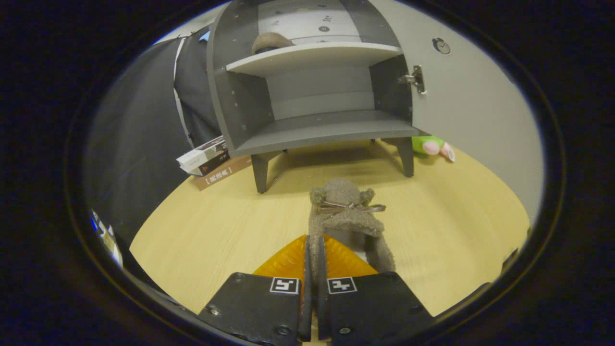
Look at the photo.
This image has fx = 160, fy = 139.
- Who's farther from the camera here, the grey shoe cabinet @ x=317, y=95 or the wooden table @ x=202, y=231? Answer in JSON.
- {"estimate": "grey shoe cabinet"}
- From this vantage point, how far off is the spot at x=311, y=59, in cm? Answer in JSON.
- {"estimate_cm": 26.0}
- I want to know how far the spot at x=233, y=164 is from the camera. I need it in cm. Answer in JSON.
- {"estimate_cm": 47.1}
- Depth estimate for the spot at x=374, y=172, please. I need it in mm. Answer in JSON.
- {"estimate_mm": 354}
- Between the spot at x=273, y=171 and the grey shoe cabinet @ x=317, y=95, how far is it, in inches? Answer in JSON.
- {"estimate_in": 12.3}
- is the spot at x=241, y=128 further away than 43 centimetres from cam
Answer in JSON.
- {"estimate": false}
